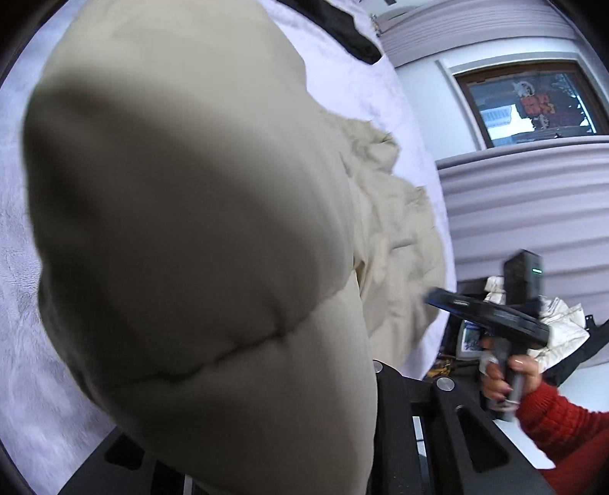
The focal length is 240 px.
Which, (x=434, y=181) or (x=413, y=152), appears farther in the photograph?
(x=434, y=181)

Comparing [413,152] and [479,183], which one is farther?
[479,183]

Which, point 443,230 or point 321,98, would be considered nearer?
point 321,98

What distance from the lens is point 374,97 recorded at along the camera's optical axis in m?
0.54

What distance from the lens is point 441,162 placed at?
45.64 inches

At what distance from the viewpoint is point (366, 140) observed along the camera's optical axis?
318mm

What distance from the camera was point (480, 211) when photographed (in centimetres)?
108.6

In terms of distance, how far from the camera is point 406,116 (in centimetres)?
74.3

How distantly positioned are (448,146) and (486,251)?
70.2 cm

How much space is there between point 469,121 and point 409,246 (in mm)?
1475

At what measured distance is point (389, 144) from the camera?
0.36 m

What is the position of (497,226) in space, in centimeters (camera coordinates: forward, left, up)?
(103.2, -111.4, 13.9)

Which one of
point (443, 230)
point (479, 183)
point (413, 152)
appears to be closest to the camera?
point (413, 152)

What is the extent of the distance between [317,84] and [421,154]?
1.927ft

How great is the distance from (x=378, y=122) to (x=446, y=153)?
3.530ft

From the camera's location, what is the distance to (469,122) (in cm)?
110.4

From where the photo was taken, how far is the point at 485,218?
3.529ft

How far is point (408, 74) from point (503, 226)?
1.26 meters

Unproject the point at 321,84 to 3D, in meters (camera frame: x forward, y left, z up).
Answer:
(0.350, -0.030, 0.289)

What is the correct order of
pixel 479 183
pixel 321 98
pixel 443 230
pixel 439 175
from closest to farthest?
1. pixel 321 98
2. pixel 443 230
3. pixel 479 183
4. pixel 439 175

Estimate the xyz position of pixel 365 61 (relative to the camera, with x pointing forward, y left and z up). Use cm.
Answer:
(58.8, -19.7, 62.0)

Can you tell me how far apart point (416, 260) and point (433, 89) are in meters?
1.64

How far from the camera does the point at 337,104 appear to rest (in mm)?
372
